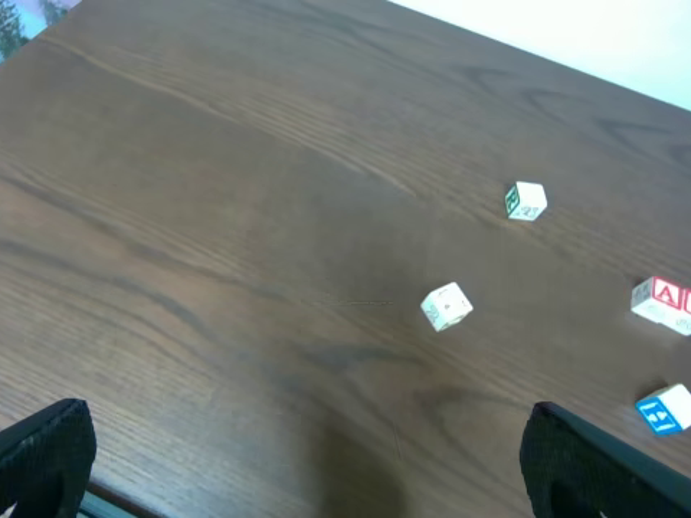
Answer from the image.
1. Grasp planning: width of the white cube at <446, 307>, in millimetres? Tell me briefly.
40 millimetres
